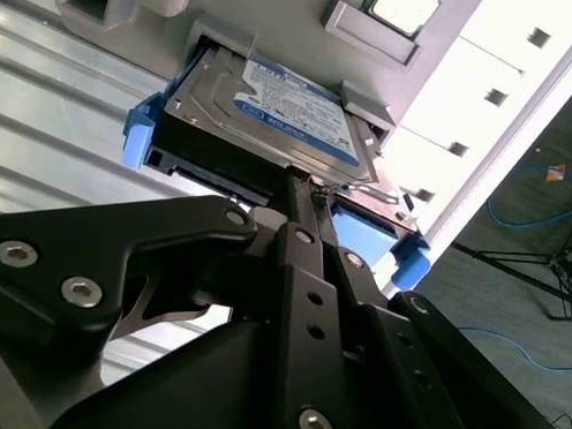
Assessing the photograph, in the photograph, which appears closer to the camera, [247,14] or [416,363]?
[416,363]

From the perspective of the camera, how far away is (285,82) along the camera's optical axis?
0.248 meters

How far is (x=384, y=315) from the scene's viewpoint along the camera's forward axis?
3.88 inches

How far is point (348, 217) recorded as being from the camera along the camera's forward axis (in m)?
0.162

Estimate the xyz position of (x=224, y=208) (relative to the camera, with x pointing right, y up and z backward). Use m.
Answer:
(-0.016, 0.002, -0.115)

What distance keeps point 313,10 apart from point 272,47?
0.101ft

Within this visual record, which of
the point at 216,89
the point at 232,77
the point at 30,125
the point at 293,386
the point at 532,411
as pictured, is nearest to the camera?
the point at 293,386

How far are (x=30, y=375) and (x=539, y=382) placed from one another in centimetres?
185.6

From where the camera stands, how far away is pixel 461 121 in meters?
0.311

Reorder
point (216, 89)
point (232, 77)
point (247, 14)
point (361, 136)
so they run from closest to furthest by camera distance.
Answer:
1. point (216, 89)
2. point (232, 77)
3. point (361, 136)
4. point (247, 14)

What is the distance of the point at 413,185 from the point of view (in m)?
0.334

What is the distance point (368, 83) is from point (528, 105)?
10.9cm

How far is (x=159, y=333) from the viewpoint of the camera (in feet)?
1.315

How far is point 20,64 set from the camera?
0.289 meters

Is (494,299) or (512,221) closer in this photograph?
(512,221)

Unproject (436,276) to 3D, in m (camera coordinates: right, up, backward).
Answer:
(0.450, -0.186, -1.382)

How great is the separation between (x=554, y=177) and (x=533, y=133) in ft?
3.510

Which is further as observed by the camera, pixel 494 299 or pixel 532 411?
pixel 494 299

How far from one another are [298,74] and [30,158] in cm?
20.0

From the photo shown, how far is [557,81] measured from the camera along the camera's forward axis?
29.9cm

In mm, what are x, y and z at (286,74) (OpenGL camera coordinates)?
(0, 80, -265)

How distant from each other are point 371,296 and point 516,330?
1.574 meters

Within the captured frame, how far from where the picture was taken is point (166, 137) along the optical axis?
0.500ft
